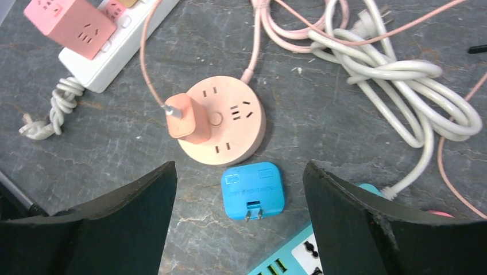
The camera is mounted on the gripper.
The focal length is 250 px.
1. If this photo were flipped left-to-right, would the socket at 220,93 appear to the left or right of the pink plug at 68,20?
left
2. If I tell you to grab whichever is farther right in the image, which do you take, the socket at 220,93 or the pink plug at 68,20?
the socket
